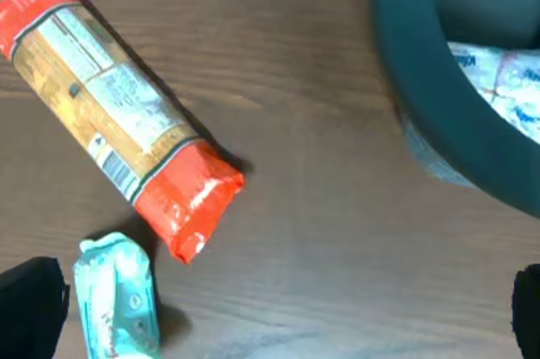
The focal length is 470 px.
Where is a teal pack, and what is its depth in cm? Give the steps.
Location: (120, 307)
Edge pixels: (80, 313), (154, 303)
Size in the image = sqrt((154 - 80)^2 + (313 - 303)^2) = 75 px
Physical size ≈ 5.5 cm
Depth = focal length * physical size / size in the image = 470 * 5.5 / 75 = 34.5 cm
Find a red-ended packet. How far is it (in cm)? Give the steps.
Location: (106, 105)
Edge pixels: (77, 140), (153, 75)
Size in the image = sqrt((153 - 77)^2 + (140 - 75)^2) = 100 px
Physical size ≈ 8.5 cm
Depth = focal length * physical size / size in the image = 470 * 8.5 / 100 = 40.0 cm
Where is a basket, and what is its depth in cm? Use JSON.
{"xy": [430, 77], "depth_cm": 13.2}
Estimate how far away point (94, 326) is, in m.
0.342
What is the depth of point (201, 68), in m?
0.435
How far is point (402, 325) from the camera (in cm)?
37.3
